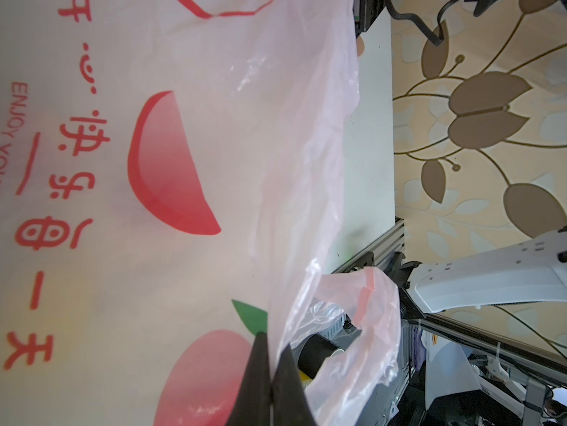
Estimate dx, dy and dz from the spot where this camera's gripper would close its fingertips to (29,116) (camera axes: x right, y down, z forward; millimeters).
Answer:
(-187, -121, 80)

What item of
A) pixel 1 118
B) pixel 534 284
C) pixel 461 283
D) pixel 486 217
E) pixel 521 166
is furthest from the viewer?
pixel 486 217

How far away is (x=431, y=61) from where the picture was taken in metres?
0.63

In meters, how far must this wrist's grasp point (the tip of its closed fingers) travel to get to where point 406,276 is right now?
0.40

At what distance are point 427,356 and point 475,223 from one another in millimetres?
556

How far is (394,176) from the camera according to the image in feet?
2.42

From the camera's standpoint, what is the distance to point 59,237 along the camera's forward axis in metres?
0.19

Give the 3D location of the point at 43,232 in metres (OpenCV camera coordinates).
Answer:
(-0.193, 0.015, 0.183)

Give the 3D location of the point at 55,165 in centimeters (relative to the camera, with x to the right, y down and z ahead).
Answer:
(-18.5, -3.6, 18.5)

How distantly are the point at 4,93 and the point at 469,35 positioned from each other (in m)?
0.79

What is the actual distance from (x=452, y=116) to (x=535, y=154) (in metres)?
0.18

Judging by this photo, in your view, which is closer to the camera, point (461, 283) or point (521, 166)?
point (461, 283)

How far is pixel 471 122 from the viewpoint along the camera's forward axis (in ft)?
1.94

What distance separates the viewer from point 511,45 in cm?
52.4

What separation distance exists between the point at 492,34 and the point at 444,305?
55.0 centimetres

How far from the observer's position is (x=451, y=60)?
1.954 feet

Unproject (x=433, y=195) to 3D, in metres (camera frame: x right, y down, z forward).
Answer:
(0.408, -0.044, 0.679)

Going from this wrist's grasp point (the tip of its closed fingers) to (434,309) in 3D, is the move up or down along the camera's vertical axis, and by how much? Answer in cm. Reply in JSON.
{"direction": "down", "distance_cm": 9.1}

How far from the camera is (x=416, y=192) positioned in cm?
70.6

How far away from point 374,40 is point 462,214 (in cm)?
45.3

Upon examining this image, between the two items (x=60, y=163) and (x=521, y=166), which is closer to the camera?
(x=60, y=163)

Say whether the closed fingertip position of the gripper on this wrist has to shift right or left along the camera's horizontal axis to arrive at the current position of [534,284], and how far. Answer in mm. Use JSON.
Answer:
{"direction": "right", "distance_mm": 292}

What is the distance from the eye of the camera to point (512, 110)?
0.54m

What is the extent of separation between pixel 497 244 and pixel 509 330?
8.16 inches

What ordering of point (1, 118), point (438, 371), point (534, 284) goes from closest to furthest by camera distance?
point (1, 118) < point (534, 284) < point (438, 371)

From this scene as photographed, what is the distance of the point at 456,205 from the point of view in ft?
2.12

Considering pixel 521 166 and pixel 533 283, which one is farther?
pixel 521 166
